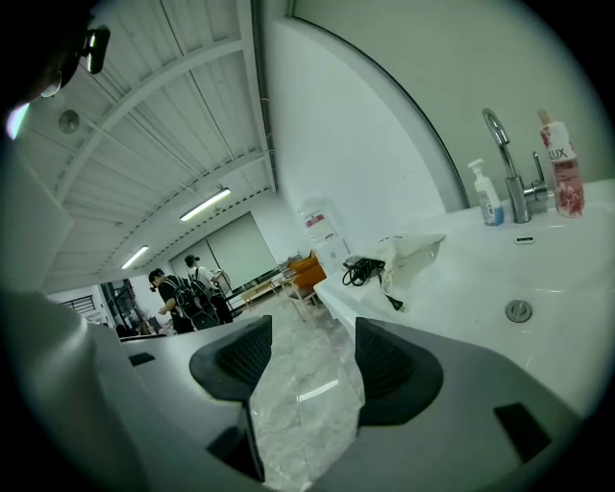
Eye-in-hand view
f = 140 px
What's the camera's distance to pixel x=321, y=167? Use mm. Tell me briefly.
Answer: Relative to the camera, pixel x=321, y=167 sits at a depth of 1141 millimetres.
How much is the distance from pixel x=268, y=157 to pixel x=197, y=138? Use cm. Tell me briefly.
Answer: The Euclidean distance from pixel x=268, y=157 to pixel x=197, y=138 measures 134.9 centimetres.
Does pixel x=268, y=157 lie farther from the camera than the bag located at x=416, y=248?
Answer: yes
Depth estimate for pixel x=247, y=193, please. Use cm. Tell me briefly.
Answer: The z-distance from the camera to pixel x=247, y=193 is 377.6 centimetres.
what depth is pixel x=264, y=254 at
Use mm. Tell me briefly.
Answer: Looking through the camera, pixel x=264, y=254 is about 3930 millimetres away.
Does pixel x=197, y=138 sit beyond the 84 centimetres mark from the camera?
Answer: yes
